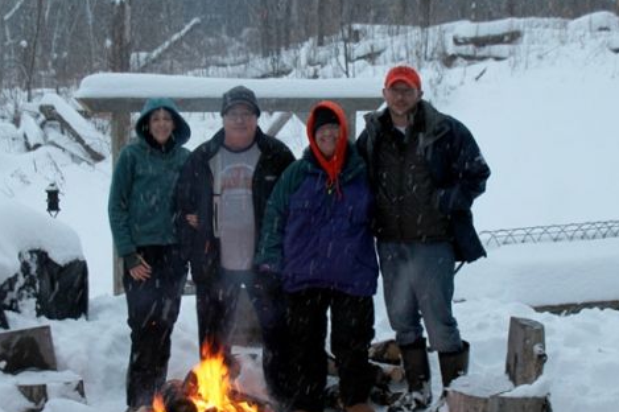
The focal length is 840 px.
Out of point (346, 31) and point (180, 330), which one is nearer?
point (180, 330)

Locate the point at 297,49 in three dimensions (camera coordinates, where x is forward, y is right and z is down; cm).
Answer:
(2025, -29, -377)

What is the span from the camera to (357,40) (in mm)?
19183

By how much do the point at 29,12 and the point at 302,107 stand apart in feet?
74.6

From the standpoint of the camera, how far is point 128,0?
56.2 feet

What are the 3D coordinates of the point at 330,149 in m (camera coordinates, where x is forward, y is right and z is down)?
(4.50, 0.11, -0.30)

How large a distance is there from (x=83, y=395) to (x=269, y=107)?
104 inches

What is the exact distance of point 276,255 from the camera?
4.54m

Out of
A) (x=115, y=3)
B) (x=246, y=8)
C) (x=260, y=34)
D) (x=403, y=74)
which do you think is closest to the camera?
(x=403, y=74)

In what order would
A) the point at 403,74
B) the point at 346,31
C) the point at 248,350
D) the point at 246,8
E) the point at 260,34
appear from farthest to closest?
the point at 246,8 > the point at 260,34 > the point at 346,31 > the point at 248,350 > the point at 403,74

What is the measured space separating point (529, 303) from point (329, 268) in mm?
2717

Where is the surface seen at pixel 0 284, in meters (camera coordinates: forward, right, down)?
(5.07, -1.85, 0.47)

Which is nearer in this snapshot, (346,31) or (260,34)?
(346,31)

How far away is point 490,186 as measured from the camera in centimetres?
1293

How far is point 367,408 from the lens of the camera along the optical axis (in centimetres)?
461

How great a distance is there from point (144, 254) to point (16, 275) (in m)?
1.00

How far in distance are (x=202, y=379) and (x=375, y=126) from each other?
1648 mm

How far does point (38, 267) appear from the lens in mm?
5436

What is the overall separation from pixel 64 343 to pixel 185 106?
1917 millimetres

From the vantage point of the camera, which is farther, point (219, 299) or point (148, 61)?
point (148, 61)

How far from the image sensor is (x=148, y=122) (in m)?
4.78

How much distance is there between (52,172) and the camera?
14.3 meters

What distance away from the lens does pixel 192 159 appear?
15.4 feet
